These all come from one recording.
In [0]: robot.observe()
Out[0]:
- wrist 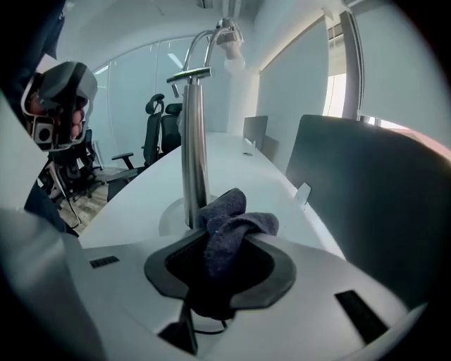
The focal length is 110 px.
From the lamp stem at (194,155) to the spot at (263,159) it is 57.4 centimetres.
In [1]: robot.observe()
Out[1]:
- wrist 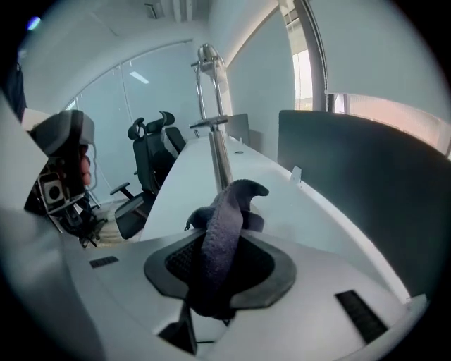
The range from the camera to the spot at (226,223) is 9.3 centimetres.
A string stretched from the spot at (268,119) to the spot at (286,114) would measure 44.2 centimetres.
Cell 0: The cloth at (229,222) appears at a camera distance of 9.1 centimetres.
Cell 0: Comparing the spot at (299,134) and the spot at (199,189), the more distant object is the spot at (299,134).
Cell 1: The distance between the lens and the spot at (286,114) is 32.4 centimetres.
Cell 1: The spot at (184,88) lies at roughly 122.9 centimetres from the camera.
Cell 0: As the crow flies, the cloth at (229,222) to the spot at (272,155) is 88.5 centimetres.
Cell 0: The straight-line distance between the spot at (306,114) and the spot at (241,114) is 123.4 centimetres.
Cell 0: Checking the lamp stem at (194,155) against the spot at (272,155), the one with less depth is the lamp stem at (194,155).
